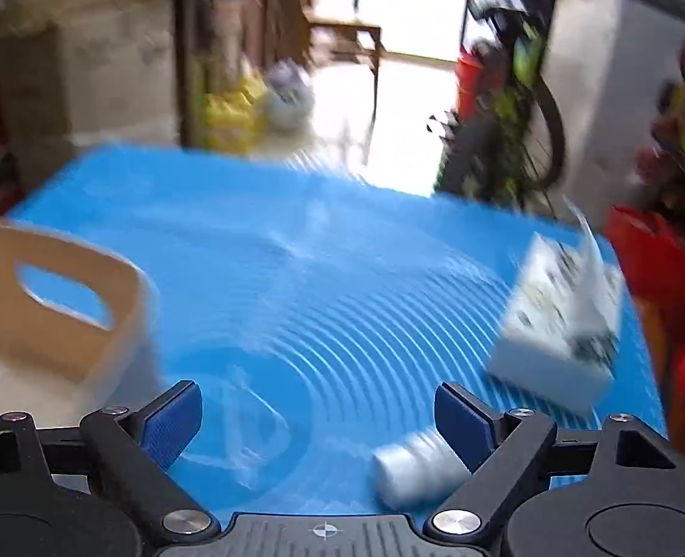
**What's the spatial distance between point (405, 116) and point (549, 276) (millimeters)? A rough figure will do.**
1824 mm.

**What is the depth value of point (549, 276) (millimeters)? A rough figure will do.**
326 mm.

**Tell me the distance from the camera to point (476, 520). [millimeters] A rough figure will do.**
59 mm.

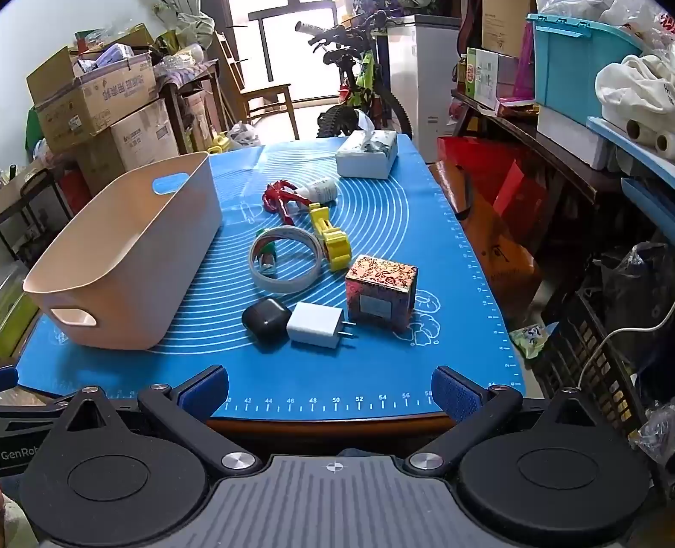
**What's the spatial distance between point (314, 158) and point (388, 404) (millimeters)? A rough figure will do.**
536 mm.

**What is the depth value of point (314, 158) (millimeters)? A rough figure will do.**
640 mm.

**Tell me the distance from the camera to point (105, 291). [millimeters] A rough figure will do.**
232 mm.

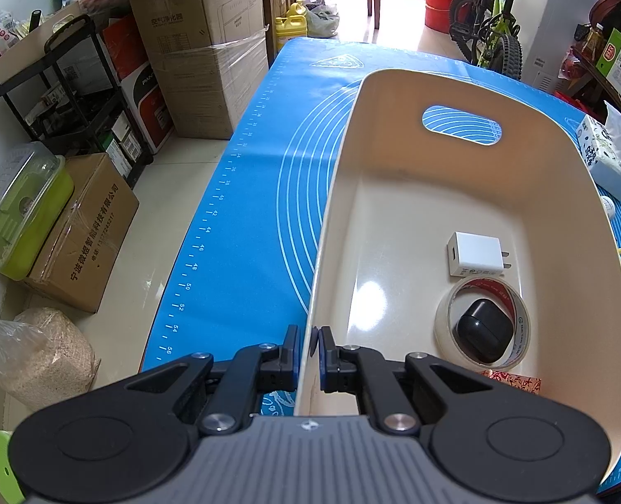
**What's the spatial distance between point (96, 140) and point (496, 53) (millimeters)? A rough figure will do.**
1090 mm.

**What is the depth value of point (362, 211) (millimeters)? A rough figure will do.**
282 mm.

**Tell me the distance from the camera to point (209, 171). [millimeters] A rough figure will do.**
918 mm.

